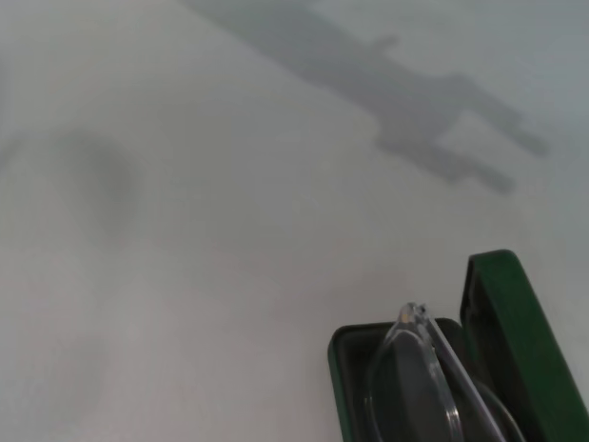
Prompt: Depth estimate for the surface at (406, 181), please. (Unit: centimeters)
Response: Around 35 cm.

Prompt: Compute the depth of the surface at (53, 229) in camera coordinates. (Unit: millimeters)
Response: 297 mm, roughly.

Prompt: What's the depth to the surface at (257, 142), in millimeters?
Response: It's 351 mm away.

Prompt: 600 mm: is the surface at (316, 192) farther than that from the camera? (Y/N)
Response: N.

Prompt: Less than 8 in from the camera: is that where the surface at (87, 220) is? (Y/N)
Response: N.

